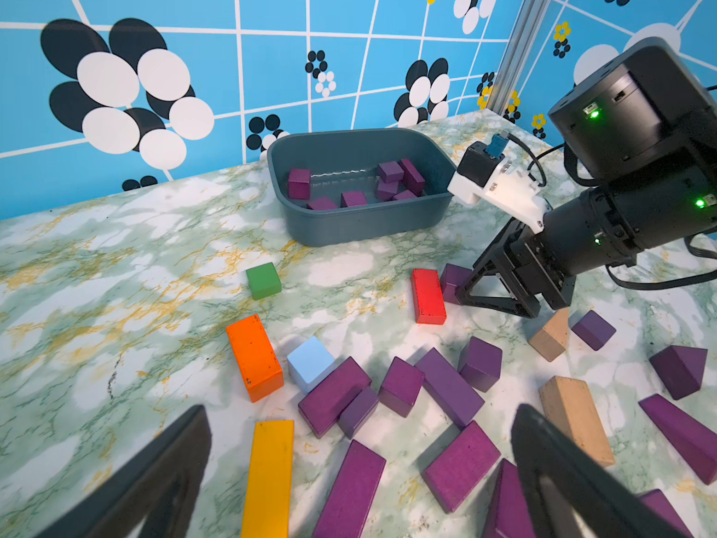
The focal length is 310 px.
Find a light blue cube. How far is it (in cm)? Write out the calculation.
Pixel: (310, 361)
Opposite edges: (296, 348), (322, 379)
Span in pixels = sqrt((322 - 296)^2 + (379 - 348)^2) = 40 px
Physical span: about 3.2 cm
Depth = focal length * physical span / span in pixels = 310 * 3.2 / 40 = 24.8 cm
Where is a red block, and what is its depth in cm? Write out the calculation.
Pixel: (430, 309)
Opposite edges: (424, 269), (432, 323)
Span in pixels = sqrt((432 - 424)^2 + (323 - 269)^2) = 55 px
Physical span: about 6.1 cm
Depth = focal length * physical span / span in pixels = 310 * 6.1 / 55 = 34.4 cm
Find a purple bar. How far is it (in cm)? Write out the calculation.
Pixel: (353, 491)
Opposite edges: (331, 488), (371, 504)
Span in pixels = sqrt((371 - 331)^2 + (504 - 488)^2) = 43 px
Physical span: about 2.9 cm
Depth = focal length * physical span / span in pixels = 310 * 2.9 / 43 = 20.9 cm
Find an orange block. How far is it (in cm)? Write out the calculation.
Pixel: (252, 347)
Opposite edges: (241, 320), (269, 393)
Span in pixels = sqrt((269 - 241)^2 + (393 - 320)^2) = 78 px
Physical span: about 6.4 cm
Depth = focal length * physical span / span in pixels = 310 * 6.4 / 78 = 25.4 cm
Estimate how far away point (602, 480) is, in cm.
6.7
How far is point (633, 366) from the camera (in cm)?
32.5
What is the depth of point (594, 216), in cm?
23.5
